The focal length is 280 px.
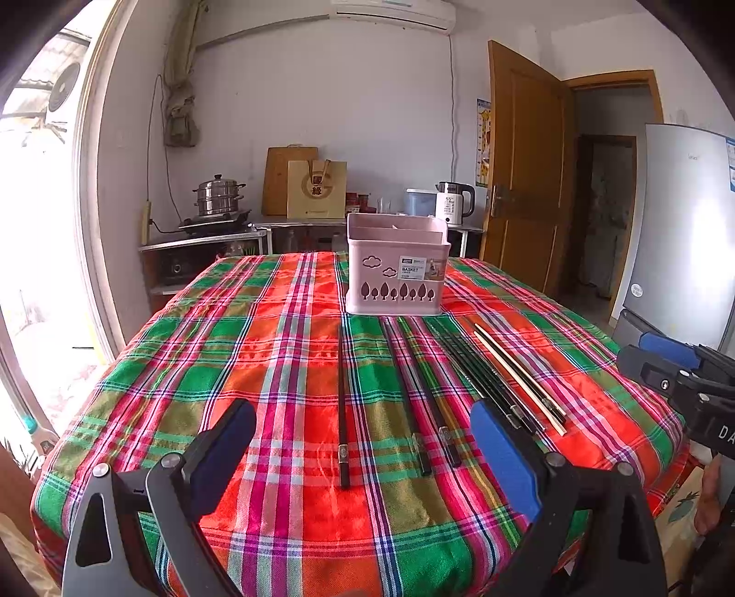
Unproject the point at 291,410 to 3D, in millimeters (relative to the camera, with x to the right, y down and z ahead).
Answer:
(-63, 78, 234)

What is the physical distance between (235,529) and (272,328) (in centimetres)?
26.9

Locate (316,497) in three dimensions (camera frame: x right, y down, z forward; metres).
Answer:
(-0.032, 0.118, 0.161)

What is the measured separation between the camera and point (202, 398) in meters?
0.23

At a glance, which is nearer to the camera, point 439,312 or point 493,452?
point 493,452

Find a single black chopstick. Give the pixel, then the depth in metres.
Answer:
(342,404), 0.246 metres

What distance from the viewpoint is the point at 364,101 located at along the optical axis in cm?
138.2

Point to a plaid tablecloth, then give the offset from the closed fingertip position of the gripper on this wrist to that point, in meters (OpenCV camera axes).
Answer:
[257, 349], offset (-0.126, -0.001, 0.189)

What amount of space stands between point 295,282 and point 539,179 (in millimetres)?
1682

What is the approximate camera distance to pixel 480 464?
7.29 inches

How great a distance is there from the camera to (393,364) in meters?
0.30

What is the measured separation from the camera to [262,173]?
1499 millimetres

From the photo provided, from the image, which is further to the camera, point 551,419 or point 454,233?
point 454,233

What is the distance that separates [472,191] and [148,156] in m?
1.77

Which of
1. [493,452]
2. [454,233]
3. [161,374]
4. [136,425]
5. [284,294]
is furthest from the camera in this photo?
[454,233]

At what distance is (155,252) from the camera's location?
1221 mm

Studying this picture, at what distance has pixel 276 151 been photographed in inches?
56.61

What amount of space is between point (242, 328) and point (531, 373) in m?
0.38

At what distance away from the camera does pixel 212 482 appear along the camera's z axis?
0.214ft

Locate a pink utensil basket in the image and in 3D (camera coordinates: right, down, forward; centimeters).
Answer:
[398, 264], at (4.8, -8.0, 39.2)
